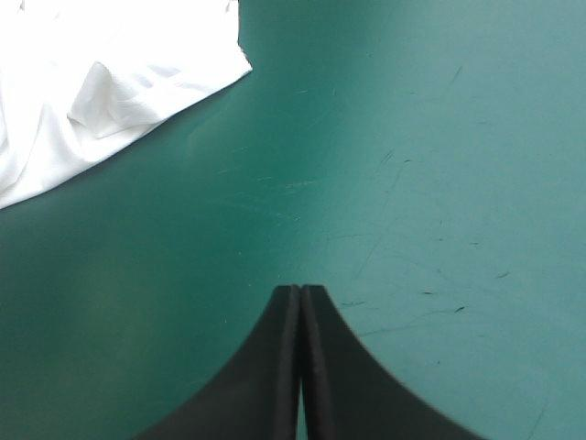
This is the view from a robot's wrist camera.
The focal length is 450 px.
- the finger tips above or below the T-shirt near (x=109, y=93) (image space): below
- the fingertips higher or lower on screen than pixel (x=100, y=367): higher
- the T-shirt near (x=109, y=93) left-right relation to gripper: left
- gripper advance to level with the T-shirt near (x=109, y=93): 227 mm
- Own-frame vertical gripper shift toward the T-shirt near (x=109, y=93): up
